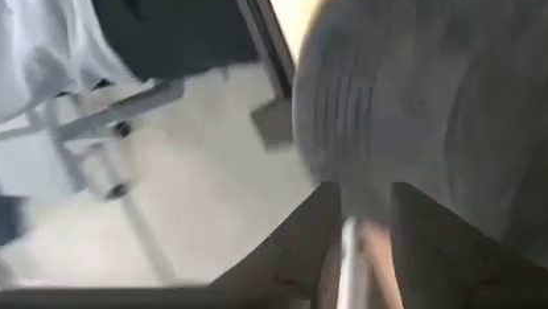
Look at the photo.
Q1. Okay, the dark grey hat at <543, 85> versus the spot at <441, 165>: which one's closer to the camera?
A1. dark grey hat at <543, 85>

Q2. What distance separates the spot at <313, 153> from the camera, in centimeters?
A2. 20.9

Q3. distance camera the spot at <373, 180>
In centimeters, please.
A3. 19.7

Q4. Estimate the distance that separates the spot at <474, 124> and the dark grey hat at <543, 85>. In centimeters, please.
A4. 2.7

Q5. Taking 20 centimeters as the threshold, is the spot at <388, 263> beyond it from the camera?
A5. Yes

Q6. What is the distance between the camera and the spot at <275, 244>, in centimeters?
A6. 7.2

